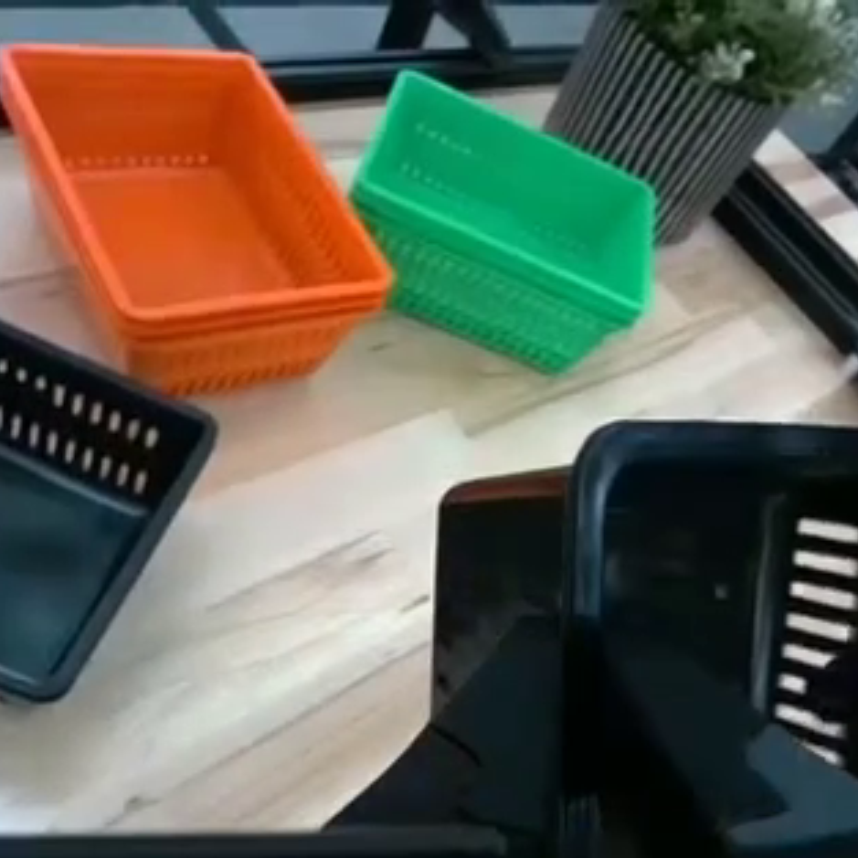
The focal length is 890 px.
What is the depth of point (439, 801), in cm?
6.2
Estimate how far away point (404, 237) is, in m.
0.423
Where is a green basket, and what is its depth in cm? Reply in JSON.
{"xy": [478, 250], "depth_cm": 42.2}
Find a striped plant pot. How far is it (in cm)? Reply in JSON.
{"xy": [672, 127], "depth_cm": 53.6}
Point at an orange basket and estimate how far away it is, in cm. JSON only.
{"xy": [204, 220], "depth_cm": 43.9}
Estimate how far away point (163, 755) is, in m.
0.305
